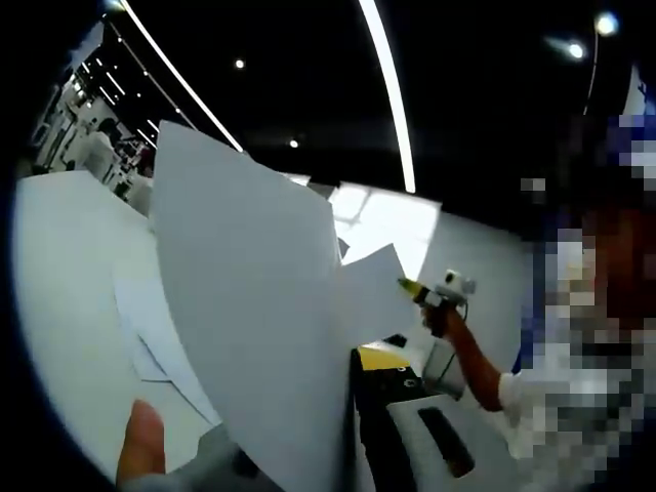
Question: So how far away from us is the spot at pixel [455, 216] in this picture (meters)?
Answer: about 2.61 m

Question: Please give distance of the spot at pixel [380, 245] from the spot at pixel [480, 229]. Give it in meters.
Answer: about 1.36 m

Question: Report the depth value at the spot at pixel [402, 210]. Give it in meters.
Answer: about 2.98 m

